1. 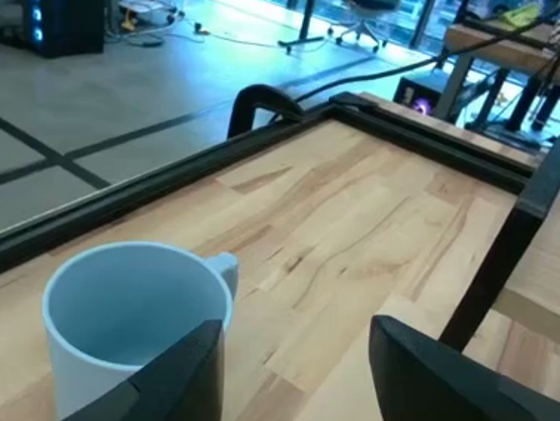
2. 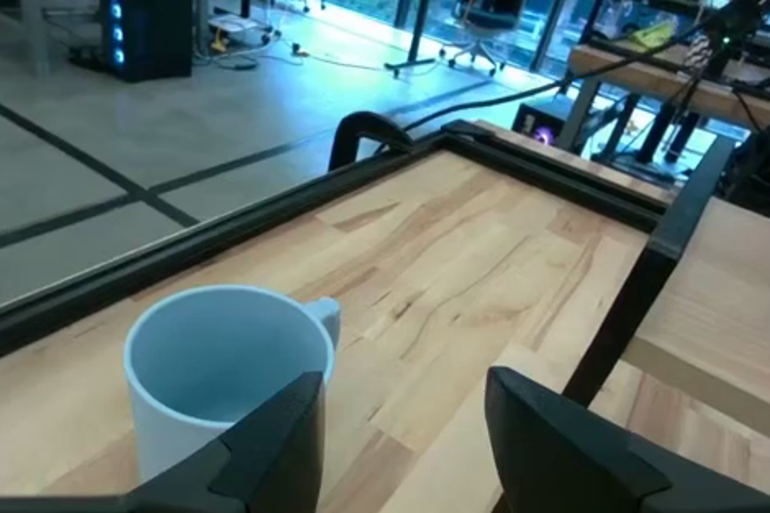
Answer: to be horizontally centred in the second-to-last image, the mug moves right.
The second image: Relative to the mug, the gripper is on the right.
